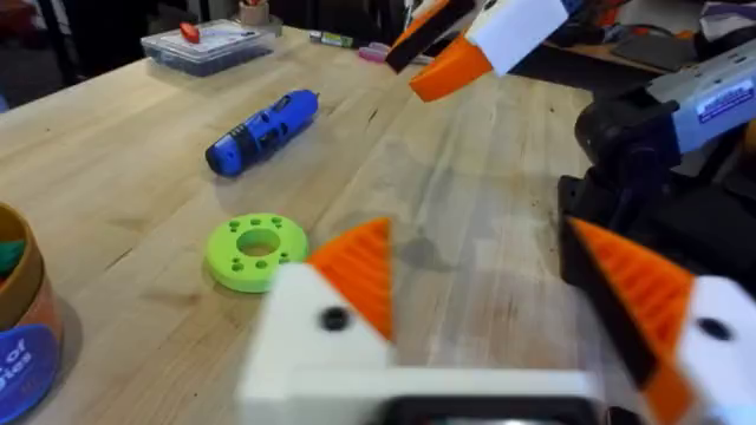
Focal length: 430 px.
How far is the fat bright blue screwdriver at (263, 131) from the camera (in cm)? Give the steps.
Actual span: about 4.9 cm
Endpoints: (252, 115), (276, 149)
Span in pixels = sqrt((276 - 252)^2 + (149 - 115)^2) = 42 px
Depth = focal length * actual span / span in pixels = 430 * 4.9 / 42 = 50.2 cm
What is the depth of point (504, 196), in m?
0.523
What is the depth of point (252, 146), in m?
0.499
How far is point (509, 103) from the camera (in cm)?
76.6
